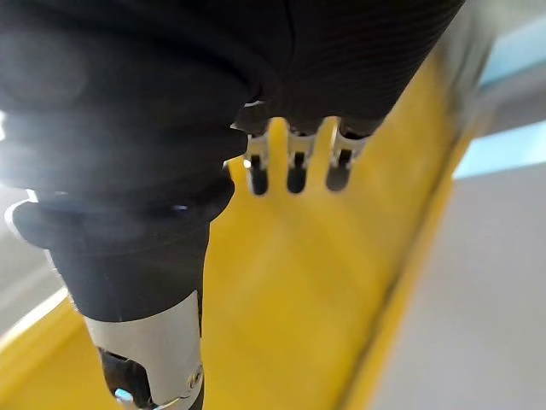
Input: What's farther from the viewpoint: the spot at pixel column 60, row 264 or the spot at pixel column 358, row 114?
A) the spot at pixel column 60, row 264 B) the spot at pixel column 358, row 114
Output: B
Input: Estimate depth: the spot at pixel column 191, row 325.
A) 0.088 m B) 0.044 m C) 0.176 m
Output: A
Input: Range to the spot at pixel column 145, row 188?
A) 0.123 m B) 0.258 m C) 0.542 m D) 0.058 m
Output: D
